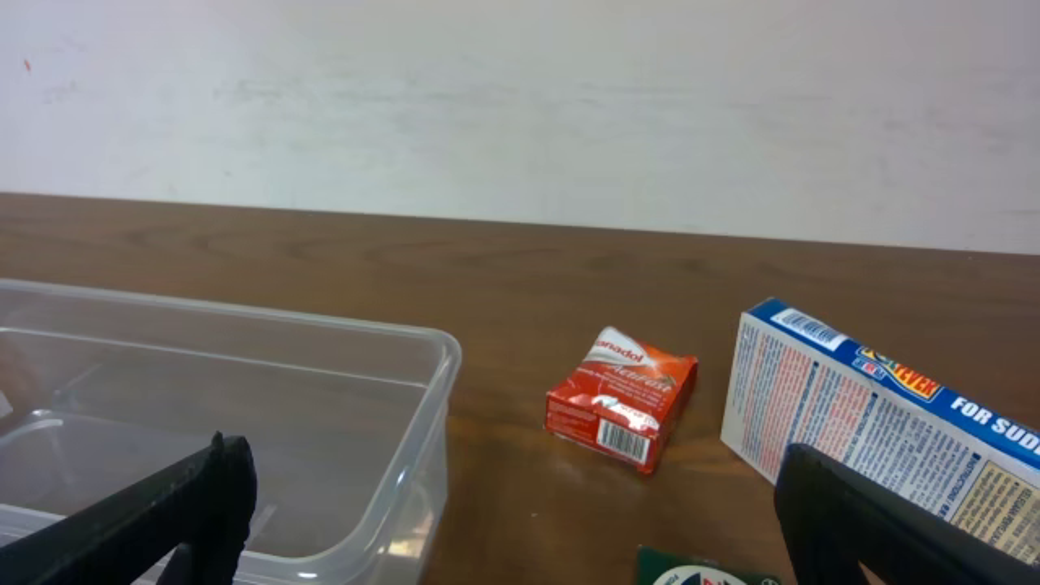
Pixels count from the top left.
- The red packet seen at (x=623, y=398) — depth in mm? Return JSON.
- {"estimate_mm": 309}
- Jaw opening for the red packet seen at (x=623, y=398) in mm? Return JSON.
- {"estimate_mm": 66}
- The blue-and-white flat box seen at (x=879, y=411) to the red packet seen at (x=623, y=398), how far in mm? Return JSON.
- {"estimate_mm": 127}
